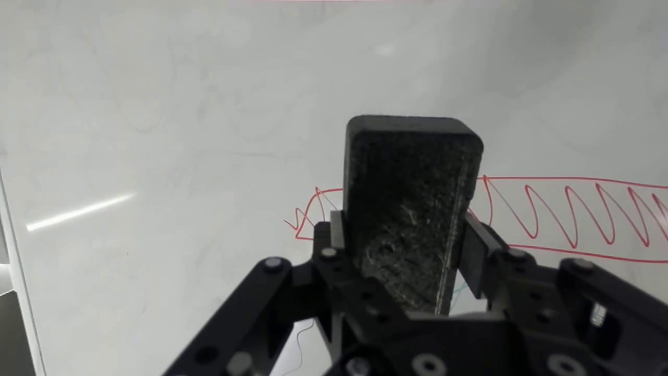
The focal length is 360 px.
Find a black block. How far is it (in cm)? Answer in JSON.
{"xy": [417, 173], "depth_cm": 13.9}
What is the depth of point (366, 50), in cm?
33.0
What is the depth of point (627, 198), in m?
0.306
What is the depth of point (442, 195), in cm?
14.2
